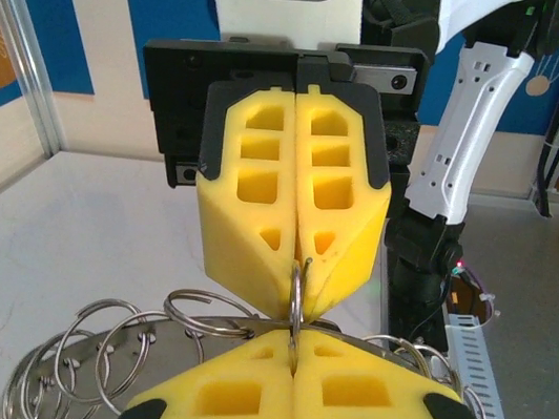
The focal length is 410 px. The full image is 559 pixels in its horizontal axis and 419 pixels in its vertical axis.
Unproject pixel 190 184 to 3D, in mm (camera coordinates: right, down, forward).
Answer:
(-38, -11, 176)

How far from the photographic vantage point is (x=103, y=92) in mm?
856

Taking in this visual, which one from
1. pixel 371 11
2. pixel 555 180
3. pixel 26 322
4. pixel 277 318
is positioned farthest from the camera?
pixel 555 180

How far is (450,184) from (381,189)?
38.4 centimetres

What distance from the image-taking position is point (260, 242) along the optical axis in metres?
0.098

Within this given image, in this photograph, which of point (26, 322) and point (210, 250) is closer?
point (210, 250)

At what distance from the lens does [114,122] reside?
0.889 m

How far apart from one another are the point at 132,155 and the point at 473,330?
754 millimetres

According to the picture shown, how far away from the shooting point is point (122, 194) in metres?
0.780

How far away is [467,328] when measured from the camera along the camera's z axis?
53.0cm

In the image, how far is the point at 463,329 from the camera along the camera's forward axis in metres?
0.528

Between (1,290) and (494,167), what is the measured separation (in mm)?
833

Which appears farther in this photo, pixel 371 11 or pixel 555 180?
pixel 555 180

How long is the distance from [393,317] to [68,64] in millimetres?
782

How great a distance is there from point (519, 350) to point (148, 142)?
77.2 cm

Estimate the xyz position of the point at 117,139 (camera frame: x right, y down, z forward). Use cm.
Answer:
(-35.7, -15.5, 91.1)

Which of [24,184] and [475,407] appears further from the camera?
[24,184]

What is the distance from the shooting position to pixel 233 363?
7.6 centimetres

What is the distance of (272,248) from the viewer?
0.334 ft

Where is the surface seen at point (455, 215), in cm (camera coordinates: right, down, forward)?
(19.9, 0.7, 46.3)

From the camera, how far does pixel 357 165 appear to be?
0.111m

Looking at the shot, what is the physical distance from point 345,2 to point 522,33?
0.336 m

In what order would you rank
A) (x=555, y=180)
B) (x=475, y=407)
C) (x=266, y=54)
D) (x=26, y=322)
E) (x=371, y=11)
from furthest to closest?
1. (x=555, y=180)
2. (x=26, y=322)
3. (x=475, y=407)
4. (x=371, y=11)
5. (x=266, y=54)
